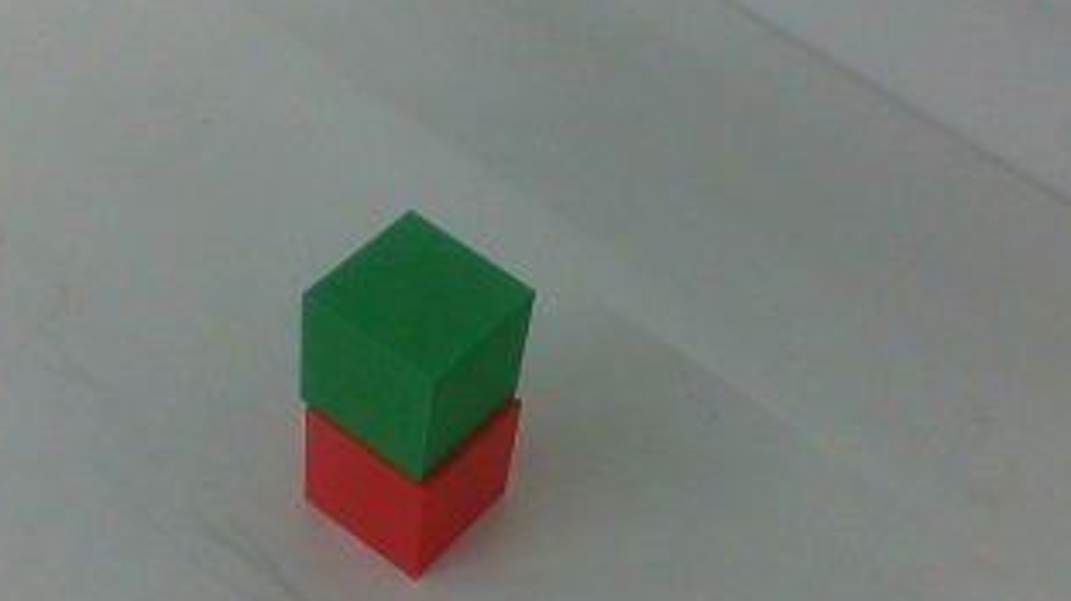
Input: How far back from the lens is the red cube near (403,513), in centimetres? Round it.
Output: About 51 centimetres.
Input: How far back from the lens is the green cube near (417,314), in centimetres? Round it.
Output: About 46 centimetres.
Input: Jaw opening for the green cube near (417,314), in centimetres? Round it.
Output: About 7 centimetres.
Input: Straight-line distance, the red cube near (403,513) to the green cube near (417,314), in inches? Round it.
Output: About 3 inches.
